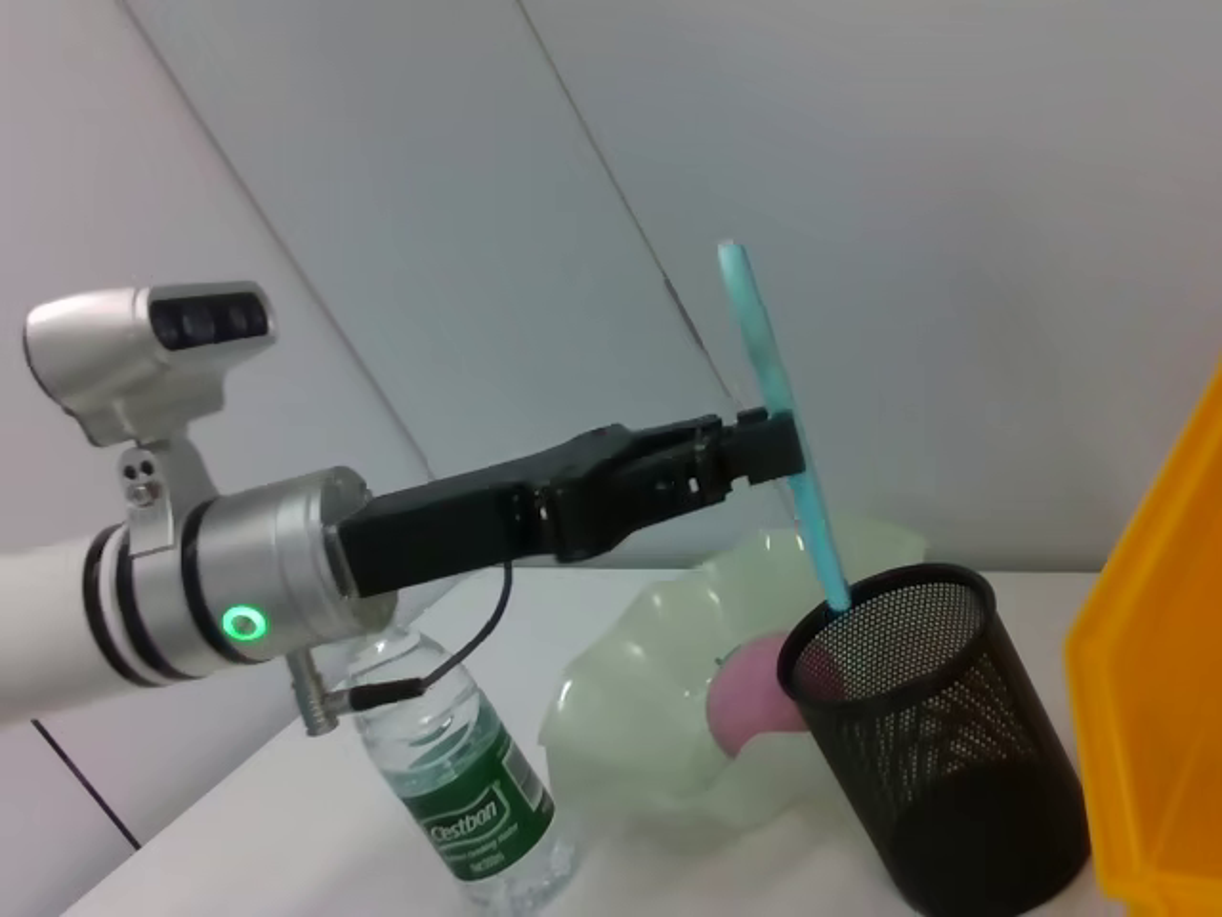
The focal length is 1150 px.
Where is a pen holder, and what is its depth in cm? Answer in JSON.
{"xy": [909, 688], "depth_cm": 37.7}
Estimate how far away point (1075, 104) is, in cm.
45.6
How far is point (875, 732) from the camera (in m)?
0.39
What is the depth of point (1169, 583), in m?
0.36
